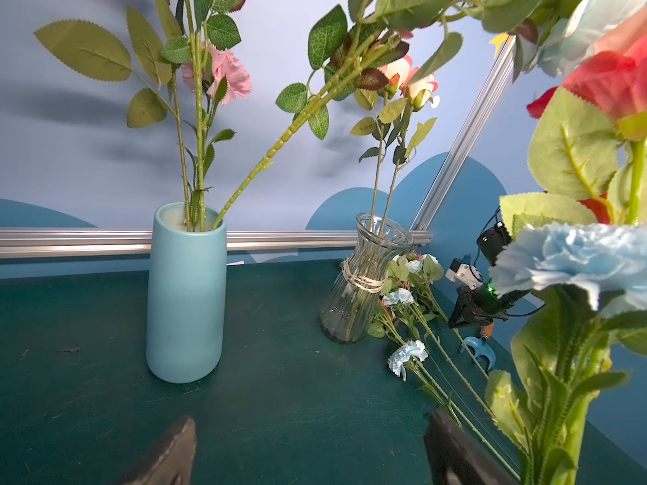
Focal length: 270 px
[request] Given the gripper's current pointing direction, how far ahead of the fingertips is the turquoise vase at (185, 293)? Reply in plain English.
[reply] Along where the gripper points, the separation between its tips and the turquoise vase at (185, 293) is 180 mm.
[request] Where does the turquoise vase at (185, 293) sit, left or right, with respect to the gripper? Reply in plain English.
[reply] To bring the tool in line with the turquoise vase at (185, 293), nudge it left.
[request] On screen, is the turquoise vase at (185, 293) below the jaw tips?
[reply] No.
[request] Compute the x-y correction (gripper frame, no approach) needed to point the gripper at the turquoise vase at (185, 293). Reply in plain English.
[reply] The sideways and vertical offset from the gripper's axis to the turquoise vase at (185, 293) is 133 mm to the left and 72 mm down.
